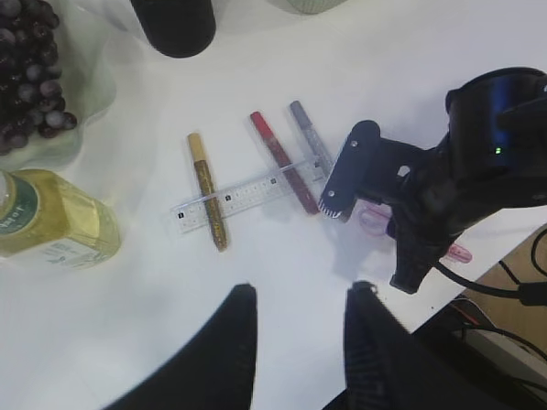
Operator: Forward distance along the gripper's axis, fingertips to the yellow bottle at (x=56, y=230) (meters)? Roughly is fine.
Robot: About 0.20 m
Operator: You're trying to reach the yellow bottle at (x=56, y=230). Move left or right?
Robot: Left
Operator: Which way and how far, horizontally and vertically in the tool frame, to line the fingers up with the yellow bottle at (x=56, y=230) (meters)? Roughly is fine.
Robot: 0.18 m left / 0.07 m down
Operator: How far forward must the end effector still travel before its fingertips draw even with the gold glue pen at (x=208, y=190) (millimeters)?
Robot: About 337 mm
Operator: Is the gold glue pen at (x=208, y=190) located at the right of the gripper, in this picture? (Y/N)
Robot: N
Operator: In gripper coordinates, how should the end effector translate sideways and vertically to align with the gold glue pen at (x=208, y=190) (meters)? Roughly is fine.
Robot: 0.09 m left / 0.09 m down
